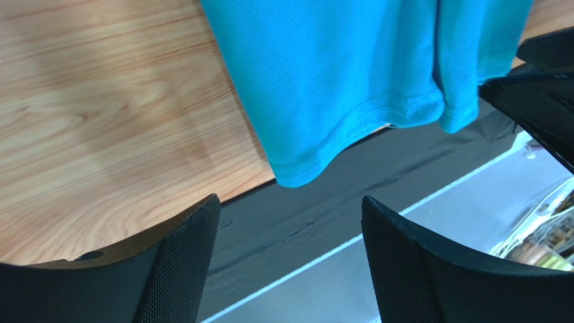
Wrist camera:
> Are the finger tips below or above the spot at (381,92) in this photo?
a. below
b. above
a. below
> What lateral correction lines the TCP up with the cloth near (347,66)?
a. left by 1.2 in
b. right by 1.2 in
b. right by 1.2 in
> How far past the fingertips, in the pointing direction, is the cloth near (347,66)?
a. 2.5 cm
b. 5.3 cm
b. 5.3 cm
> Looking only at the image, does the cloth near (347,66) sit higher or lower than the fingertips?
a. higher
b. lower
a. higher
